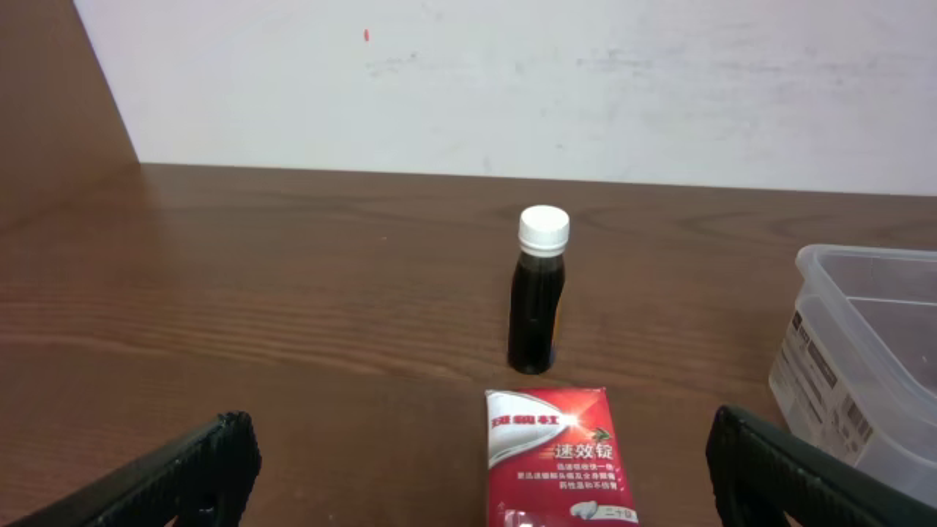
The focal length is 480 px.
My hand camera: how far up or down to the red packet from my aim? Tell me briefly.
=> Looks like 0.118 m down.
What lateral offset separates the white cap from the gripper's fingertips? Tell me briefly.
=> About 0.043 m right.
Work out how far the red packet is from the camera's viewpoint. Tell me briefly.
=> 0.224 m, roughly.
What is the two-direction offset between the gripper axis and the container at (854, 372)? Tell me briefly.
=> Go 0.186 m right and 0.075 m down.
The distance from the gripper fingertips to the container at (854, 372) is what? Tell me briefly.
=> Around 0.230 m, I'd say.
